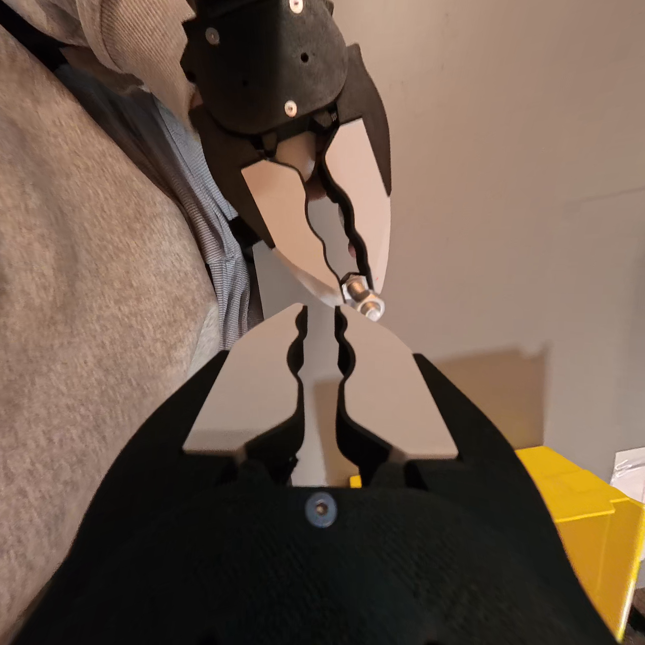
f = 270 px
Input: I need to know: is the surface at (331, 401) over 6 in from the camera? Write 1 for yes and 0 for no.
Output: 1
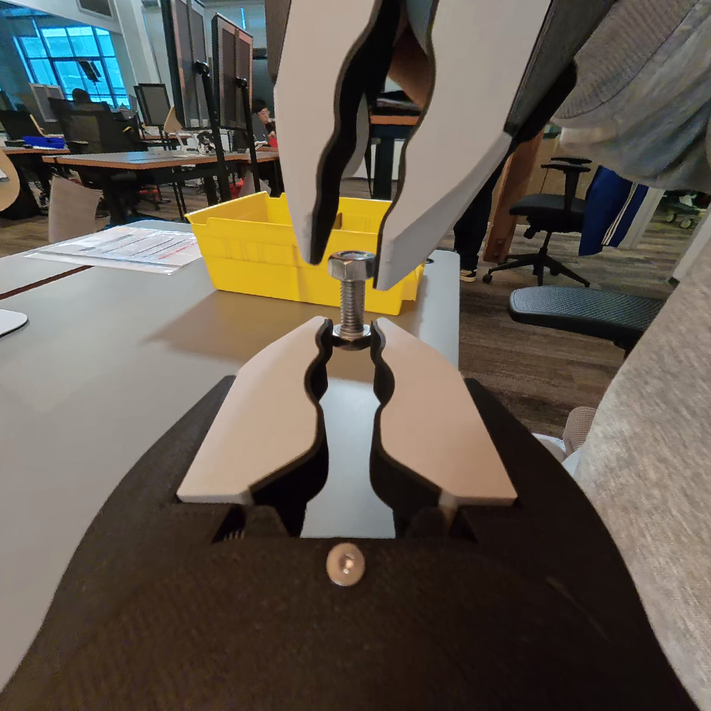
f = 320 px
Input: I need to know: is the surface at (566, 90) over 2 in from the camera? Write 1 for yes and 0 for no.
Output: 1
